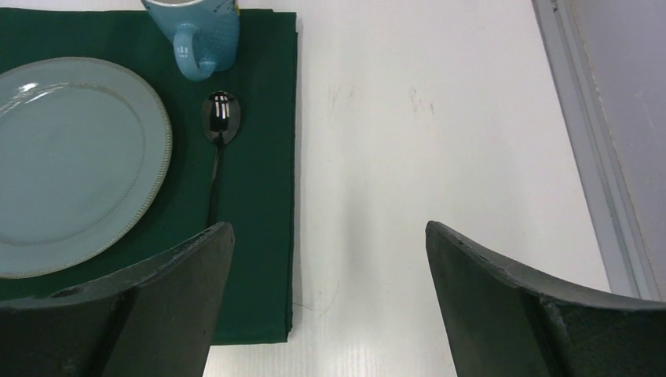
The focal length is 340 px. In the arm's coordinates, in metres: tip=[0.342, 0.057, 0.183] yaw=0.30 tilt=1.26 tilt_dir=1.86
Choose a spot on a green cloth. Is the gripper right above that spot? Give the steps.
Green cloth: at (118, 37)
Going straight down, the gripper lands at: (323, 276)
Offset right in the picture ≈ -0.234 m
Offset up in the picture ≈ 0.262 m
Picture right, in the arm's axes = (cos(yaw), sin(yaw)) = (cos(0.30), sin(0.30)) = (0.955, 0.296)
Picture up, in the arm's axes = (-sin(yaw), cos(yaw)) = (-0.296, 0.955)
Move = offset right × picture right + offset up × picture up = -0.234 × (0.955, 0.296) + 0.262 × (-0.296, 0.955) = (-0.301, 0.181) m
Target = tip + move = (0.342, 0.057) + (-0.301, 0.181) = (0.041, 0.238) m
Length of the move = √((-0.301)² + 0.181²) = 0.351 m
Lined up (within 0.02 m)? 0.351 ≥ 0.02, so no
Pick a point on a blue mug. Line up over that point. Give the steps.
Blue mug: at (197, 23)
Going straight down, the gripper lands at: (323, 276)
Offset right in the picture ≈ -0.111 m
Offset up in the picture ≈ 0.201 m
Picture right, in the arm's axes = (cos(yaw), sin(yaw)) = (cos(0.30), sin(0.30)) = (0.955, 0.296)
Picture up, in the arm's axes = (-sin(yaw), cos(yaw)) = (-0.296, 0.955)
Move = offset right × picture right + offset up × picture up = -0.111 × (0.955, 0.296) + 0.201 × (-0.296, 0.955) = (-0.166, 0.159) m
Target = tip + move = (0.342, 0.057) + (-0.166, 0.159) = (0.176, 0.216) m
Length of the move = √((-0.166)² + 0.159²) = 0.230 m
Lined up before the move (within 0.02 m)? 0.230 ≥ 0.02, so no
